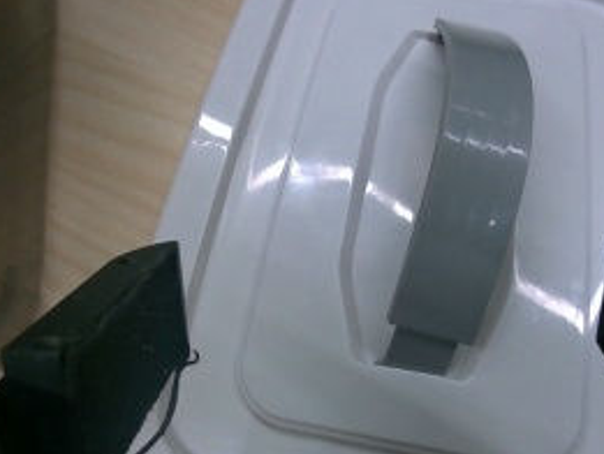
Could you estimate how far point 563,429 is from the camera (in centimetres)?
13.9

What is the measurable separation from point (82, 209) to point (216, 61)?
0.08 meters

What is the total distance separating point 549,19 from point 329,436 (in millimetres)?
181

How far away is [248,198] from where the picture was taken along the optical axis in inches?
7.10

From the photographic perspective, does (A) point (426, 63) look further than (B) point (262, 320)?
Yes

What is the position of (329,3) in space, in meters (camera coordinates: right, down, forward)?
(0.012, -0.095, 0.215)

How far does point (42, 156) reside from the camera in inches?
7.73

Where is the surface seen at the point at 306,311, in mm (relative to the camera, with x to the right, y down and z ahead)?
(2, 27, 162)

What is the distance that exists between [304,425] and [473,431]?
0.162 ft

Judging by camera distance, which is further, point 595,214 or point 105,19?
point 105,19

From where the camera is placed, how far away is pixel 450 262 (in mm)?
125

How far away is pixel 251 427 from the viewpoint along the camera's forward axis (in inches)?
5.88

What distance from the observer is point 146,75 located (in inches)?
8.17

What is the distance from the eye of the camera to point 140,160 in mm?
191

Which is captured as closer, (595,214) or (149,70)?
(595,214)

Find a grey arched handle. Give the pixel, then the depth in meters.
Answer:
(466, 202), 0.124 meters

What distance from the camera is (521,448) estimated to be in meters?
0.14

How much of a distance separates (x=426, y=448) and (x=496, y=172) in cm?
8.1
